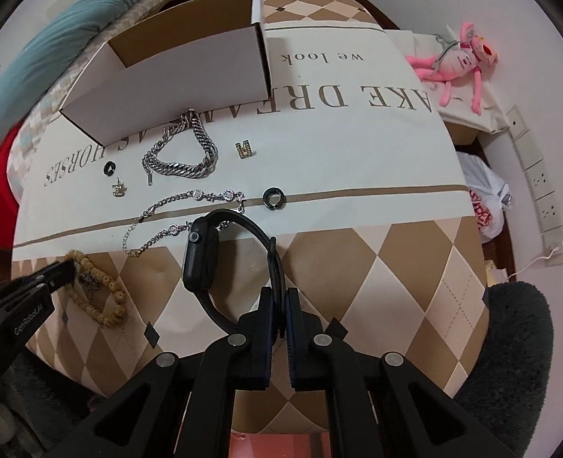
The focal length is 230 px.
> Give me the range from the camera to the black watch at (x=202, y=258).
~112 mm.
> What depth would a depth sensor at the camera report for the surface at (x=219, y=327)?
~118 mm.
> Please tell me the depth of the surface at (x=152, y=292) as seen from the camera.
~133 mm.
> Find the distance between the open cardboard box at (x=191, y=55) and the camera.
~109 mm.
> Distance from the open cardboard box at (x=191, y=55) to the black watch at (x=202, y=258)?
~127 mm.
